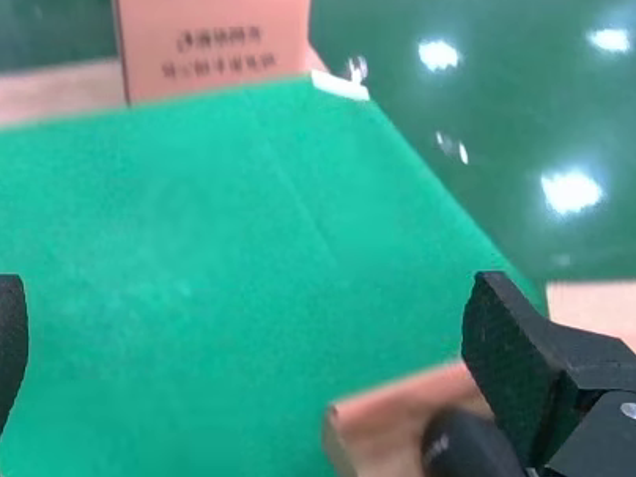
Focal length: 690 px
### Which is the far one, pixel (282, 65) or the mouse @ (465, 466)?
Pixel (282, 65) is more distant.

